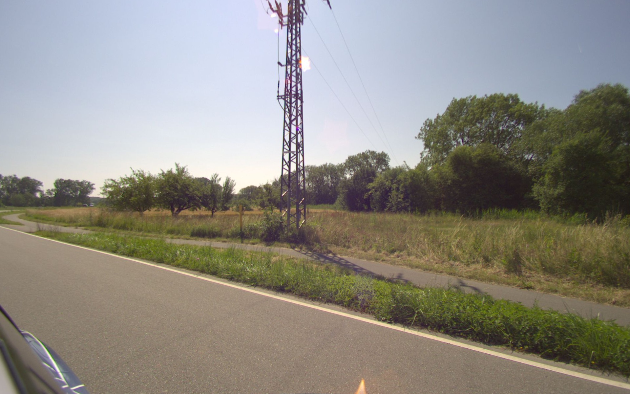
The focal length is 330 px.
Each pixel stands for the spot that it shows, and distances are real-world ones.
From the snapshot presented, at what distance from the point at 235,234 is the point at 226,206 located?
2503cm

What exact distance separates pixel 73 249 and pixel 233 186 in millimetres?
27661

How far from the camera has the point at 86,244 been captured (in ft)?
41.7

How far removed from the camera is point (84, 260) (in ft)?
30.1

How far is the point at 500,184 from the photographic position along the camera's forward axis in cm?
3600

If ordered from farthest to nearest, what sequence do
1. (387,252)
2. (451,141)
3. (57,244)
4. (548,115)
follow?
(451,141)
(548,115)
(57,244)
(387,252)

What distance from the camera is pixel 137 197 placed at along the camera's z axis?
3294 cm

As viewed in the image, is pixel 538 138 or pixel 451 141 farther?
pixel 451 141

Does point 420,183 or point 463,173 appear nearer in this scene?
point 463,173

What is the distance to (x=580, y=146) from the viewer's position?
2702 centimetres

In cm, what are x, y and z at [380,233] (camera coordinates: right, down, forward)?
(354, 186, 1652)

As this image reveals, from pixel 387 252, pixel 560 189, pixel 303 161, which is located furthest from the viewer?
pixel 560 189

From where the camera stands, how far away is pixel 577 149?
26.9m

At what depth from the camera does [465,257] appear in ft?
32.3

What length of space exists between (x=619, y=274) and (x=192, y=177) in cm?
4028

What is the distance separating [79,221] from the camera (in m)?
31.3

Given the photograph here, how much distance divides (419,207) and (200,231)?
26.9 meters

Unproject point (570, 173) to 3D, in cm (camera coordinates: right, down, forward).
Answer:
(2189, -184, 2749)

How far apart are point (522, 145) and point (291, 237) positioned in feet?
101

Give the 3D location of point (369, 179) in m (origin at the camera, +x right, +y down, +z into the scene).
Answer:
(8.87, -2.33, 48.93)

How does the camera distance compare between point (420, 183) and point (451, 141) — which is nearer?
point (420, 183)

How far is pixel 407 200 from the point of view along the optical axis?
1586 inches

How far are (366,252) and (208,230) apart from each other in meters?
9.67
